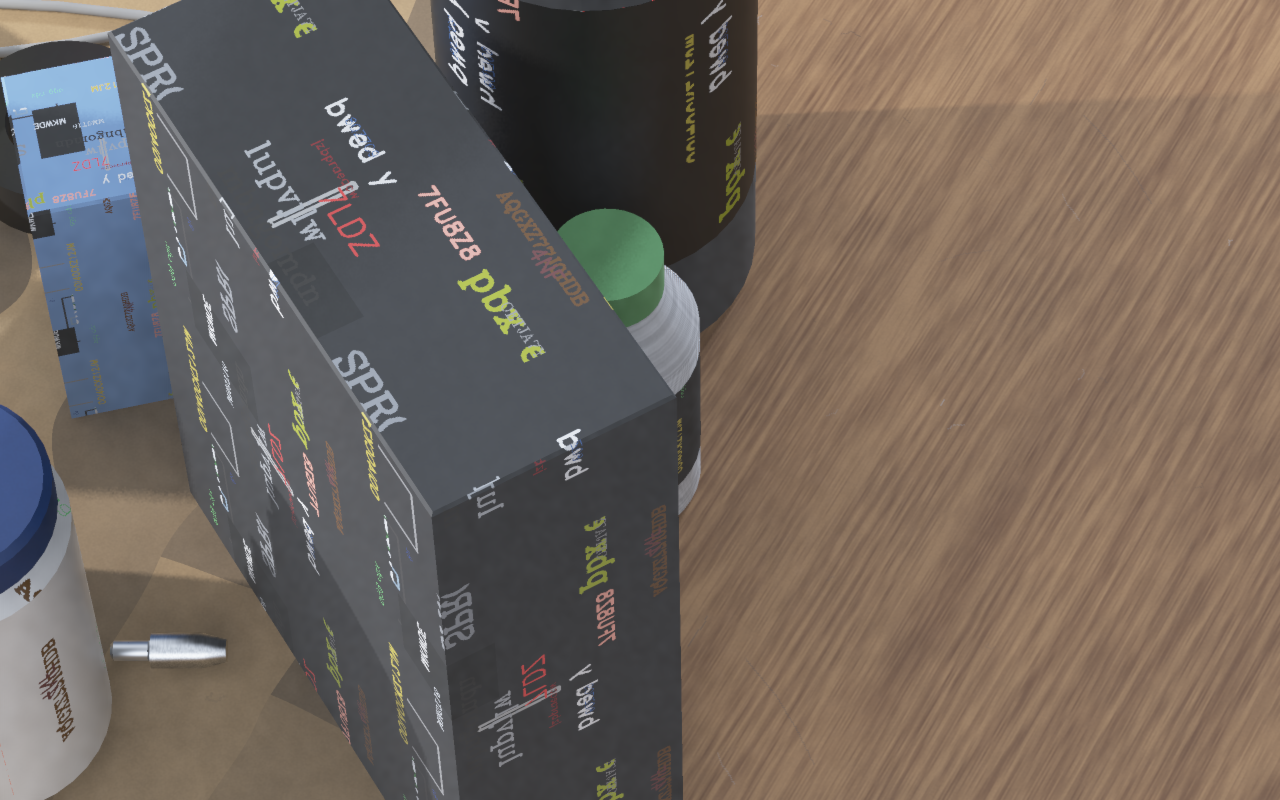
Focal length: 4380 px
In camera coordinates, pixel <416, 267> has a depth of 101 cm.
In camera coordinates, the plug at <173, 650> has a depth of 118 cm.
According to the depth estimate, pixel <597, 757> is 110 cm from the camera.
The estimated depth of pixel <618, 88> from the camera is 114 cm.
